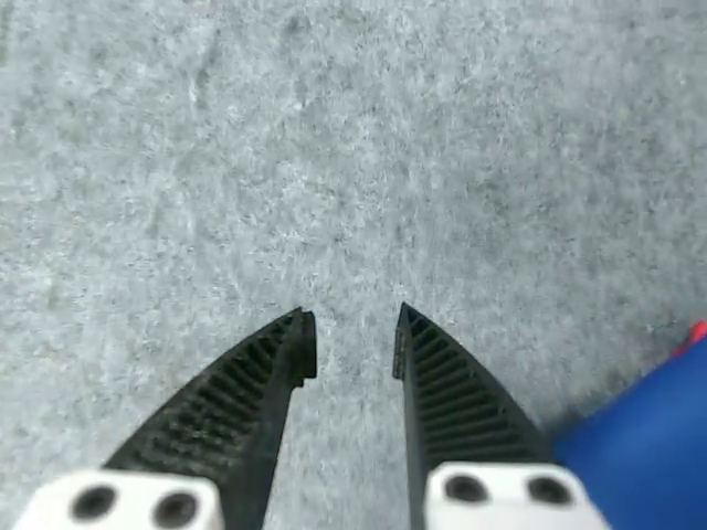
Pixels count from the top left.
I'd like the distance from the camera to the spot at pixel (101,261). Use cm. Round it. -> approximately 20 centimetres
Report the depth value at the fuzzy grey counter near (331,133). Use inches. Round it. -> approximately 7 inches
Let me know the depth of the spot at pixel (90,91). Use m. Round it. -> approximately 0.19 metres
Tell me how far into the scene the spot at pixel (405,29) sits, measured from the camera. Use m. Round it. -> approximately 0.18 metres
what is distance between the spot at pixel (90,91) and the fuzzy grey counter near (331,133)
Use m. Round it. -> approximately 0.09 metres
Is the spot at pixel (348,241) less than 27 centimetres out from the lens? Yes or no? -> yes
